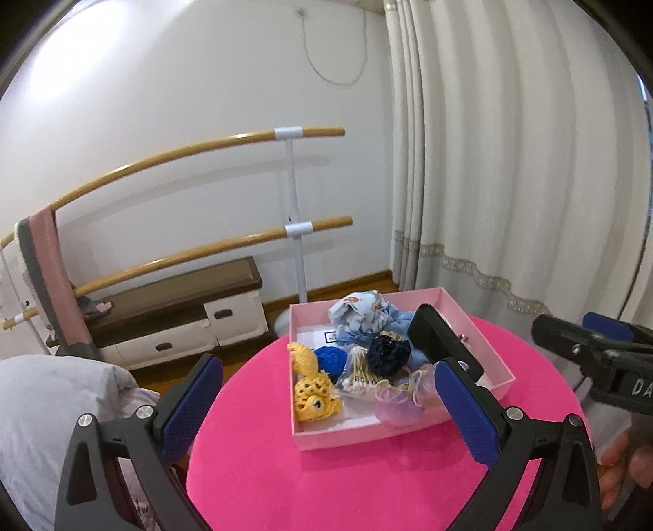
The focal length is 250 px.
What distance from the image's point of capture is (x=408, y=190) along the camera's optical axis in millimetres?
1586

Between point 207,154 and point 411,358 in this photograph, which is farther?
point 207,154

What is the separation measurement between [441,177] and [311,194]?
32.70 inches

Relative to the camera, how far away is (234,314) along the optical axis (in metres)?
1.331

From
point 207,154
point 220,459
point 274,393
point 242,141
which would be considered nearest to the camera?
point 220,459

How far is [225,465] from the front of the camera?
227mm

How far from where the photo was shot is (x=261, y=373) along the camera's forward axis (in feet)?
1.190

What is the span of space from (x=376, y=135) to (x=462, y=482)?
1.905 m

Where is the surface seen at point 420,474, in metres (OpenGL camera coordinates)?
(0.102, -0.210, -0.205)

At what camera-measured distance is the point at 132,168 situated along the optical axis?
85.7 centimetres

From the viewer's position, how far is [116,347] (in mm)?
1032

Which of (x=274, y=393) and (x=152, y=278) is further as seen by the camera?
(x=152, y=278)

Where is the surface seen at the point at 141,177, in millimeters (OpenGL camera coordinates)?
(-1023, 567, -1092)

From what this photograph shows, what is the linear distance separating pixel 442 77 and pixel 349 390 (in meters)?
1.599

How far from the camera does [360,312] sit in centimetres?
37.0

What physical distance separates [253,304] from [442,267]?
1.132m

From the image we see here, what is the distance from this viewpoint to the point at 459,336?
37.7 cm
